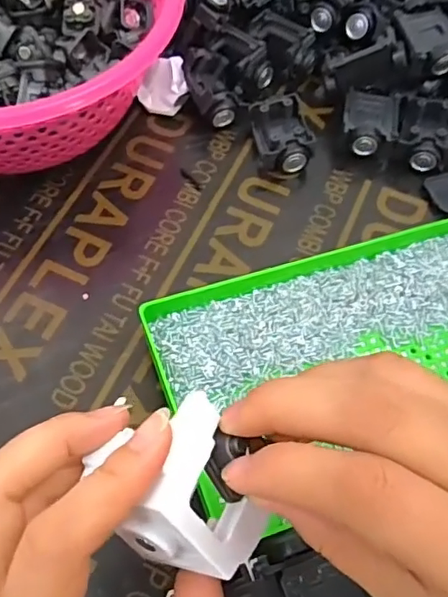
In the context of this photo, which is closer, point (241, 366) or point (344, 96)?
point (241, 366)

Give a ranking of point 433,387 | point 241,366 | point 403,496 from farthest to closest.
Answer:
point 241,366 > point 433,387 > point 403,496

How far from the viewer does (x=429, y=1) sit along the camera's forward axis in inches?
18.75

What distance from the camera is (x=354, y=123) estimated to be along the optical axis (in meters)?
0.454

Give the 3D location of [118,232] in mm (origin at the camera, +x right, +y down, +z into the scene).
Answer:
(-78, -47, 404)

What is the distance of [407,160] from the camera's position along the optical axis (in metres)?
0.454

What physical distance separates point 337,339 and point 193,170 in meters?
0.179

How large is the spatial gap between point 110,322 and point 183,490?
0.220m

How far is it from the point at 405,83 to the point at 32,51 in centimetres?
28.8

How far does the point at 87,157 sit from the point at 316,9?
215 mm

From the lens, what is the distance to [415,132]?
44.2 centimetres

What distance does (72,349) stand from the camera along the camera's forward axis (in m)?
0.351

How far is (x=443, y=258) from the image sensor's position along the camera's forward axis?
1.250 ft

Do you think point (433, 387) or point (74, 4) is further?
point (74, 4)

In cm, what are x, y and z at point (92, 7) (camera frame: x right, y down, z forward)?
(-9.5, -20.5, 40.4)

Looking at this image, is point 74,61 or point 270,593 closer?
point 270,593

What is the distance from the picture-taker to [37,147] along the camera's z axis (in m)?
0.372

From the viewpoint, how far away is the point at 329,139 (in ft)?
1.563

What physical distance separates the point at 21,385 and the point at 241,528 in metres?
0.209

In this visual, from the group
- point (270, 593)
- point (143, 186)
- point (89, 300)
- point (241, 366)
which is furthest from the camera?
point (143, 186)

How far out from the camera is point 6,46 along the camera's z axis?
1.256ft

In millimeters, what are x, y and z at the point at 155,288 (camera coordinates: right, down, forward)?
(-48, -6, 382)

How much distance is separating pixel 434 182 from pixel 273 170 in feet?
0.401
